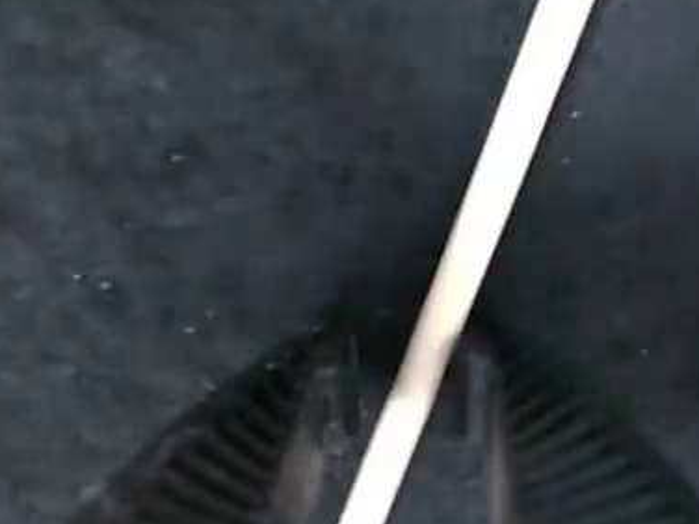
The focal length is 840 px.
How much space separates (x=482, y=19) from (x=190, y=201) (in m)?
0.046

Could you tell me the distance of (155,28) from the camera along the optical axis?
106 mm

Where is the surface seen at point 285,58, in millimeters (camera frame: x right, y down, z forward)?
(-8, -25, 106)

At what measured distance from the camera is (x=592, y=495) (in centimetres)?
9.2

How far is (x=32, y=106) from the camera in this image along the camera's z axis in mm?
112

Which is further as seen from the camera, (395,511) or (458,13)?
(395,511)

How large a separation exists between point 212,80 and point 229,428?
43 millimetres

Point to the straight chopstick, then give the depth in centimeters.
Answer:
(540, 78), 10.4 centimeters

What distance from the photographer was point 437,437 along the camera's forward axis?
0.130m

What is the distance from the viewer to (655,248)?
0.112 m

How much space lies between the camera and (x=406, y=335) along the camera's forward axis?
0.122m

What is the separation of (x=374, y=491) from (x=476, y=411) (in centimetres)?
3.0

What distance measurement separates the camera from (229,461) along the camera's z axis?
0.327ft

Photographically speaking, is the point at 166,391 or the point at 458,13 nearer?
the point at 458,13

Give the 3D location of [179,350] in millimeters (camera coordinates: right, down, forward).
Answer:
(-25, 13, 126)

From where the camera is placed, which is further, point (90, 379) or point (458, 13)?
point (90, 379)

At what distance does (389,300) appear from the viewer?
0.392 ft

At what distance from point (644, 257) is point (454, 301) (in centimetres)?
2.7
